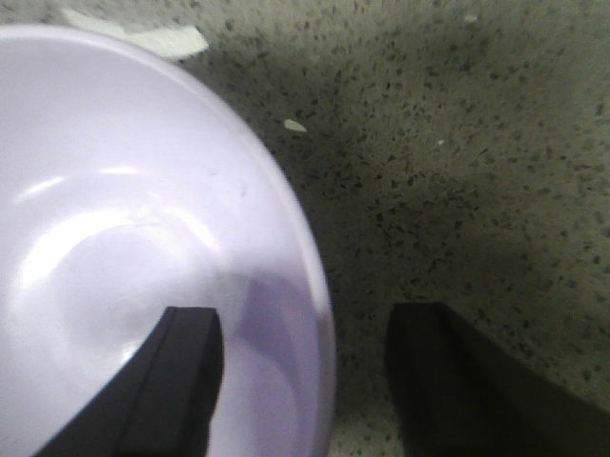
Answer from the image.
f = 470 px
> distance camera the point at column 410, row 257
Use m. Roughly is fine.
It's roughly 0.14 metres from the lens.
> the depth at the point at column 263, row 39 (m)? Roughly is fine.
About 0.15 metres from the camera.
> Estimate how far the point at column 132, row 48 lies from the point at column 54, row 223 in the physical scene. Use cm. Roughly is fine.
It comes to 7 centimetres.
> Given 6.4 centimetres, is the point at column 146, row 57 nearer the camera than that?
No.
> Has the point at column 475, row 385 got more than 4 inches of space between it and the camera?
No.
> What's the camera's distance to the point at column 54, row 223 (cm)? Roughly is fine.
I'd estimate 14 centimetres.
